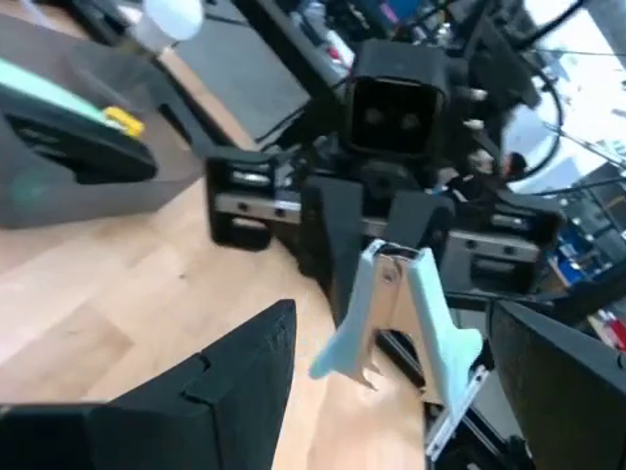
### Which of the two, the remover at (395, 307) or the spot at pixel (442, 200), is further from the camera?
The spot at pixel (442, 200) lies farther out.

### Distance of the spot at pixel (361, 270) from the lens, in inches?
It's roughly 4.8 in from the lens.

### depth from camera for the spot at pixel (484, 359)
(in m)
Approximately 0.601 m.

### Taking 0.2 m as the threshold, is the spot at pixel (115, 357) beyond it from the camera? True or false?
true

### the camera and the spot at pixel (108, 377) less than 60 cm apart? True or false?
true

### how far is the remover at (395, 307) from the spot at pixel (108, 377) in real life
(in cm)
Around 25.7 cm, point to point.

